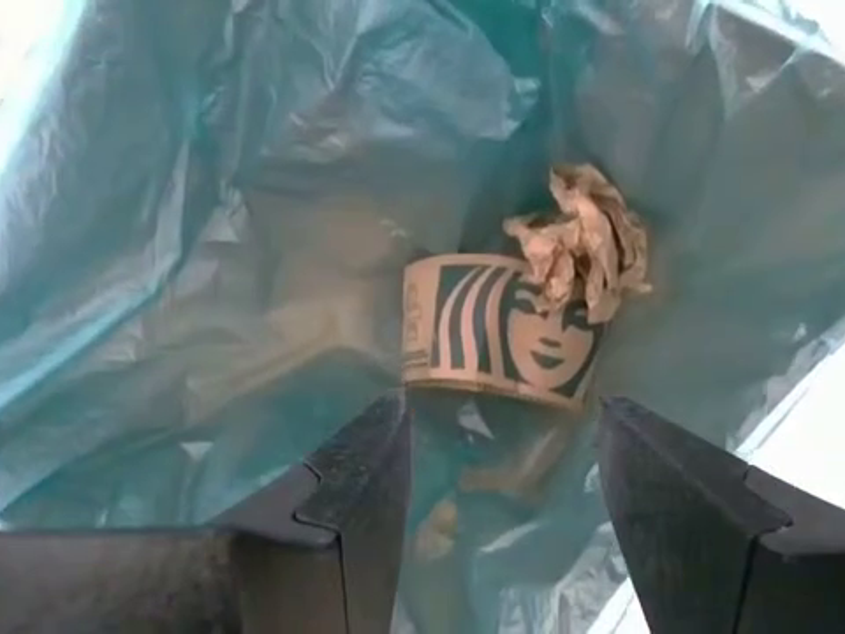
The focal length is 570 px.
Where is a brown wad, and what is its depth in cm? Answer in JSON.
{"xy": [580, 238], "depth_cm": 23.2}
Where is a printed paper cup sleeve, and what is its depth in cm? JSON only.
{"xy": [500, 335], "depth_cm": 24.9}
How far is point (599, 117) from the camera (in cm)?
16.5
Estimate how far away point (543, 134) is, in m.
0.20
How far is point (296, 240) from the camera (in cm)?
23.4
